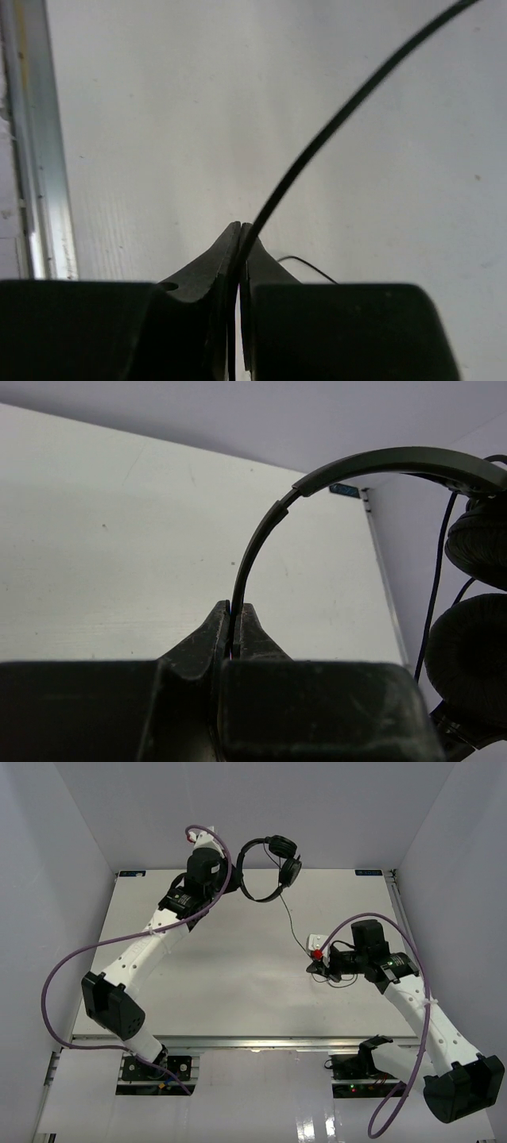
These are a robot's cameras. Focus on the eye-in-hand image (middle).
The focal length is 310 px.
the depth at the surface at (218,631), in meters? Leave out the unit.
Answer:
0.105
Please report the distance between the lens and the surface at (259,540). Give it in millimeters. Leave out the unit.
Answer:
122
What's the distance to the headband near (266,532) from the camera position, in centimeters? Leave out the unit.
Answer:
12.1
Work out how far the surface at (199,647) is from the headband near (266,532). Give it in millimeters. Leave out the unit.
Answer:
53
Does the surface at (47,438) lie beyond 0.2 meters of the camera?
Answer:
Yes.
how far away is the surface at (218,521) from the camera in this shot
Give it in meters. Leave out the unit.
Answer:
0.541
